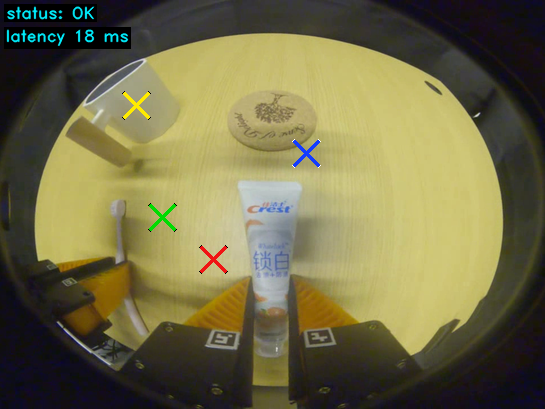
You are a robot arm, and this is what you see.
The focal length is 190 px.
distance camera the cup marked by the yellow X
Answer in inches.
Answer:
Approximately 4.5 inches.
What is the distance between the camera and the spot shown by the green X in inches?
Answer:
Approximately 6.0 inches.
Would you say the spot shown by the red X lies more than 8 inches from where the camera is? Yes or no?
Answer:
No.
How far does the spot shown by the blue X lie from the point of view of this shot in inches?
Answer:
Approximately 6.4 inches.
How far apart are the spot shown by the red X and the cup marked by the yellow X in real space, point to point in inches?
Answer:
Approximately 7.1 inches.
